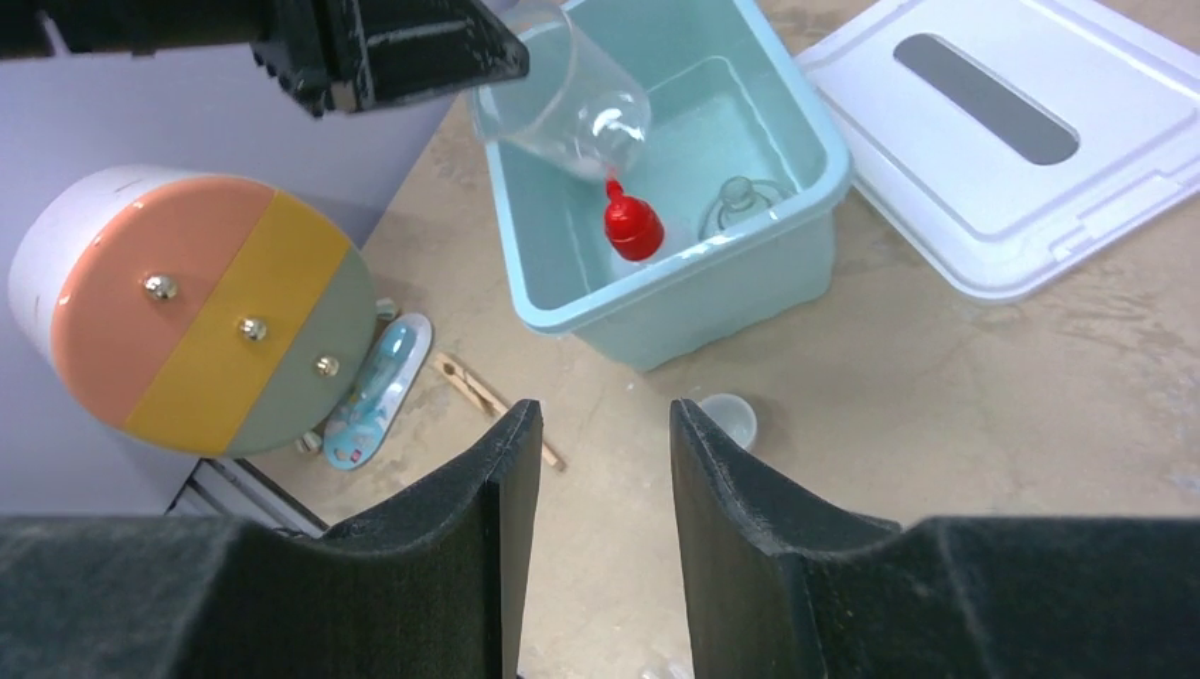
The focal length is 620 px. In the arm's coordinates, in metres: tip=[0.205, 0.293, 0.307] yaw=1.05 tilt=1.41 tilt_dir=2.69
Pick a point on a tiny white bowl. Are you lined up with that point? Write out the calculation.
Tiny white bowl: at (726, 406)
Spot straight below the gripper: (811, 579)
Error right in the image ≈ -0.034 m
Error up in the image ≈ 0.110 m
Image right, in the arm's axes = (cos(yaw), sin(yaw)) = (cos(1.05), sin(1.05)) = (0.498, 0.867)
Image up, in the arm's axes = (-sin(yaw), cos(yaw)) = (-0.867, 0.498)
Move = error right × image right + error up × image up = -0.034 × (0.498, 0.867) + 0.110 × (-0.867, 0.498) = (-0.112, 0.025) m
New position = tip + move = (0.205, 0.293) + (-0.112, 0.025) = (0.093, 0.318) m
Length of the move = √((-0.112)² + 0.025²) = 0.115 m
Lined up (within 0.02 m)? 0.115 ≥ 0.02, so no
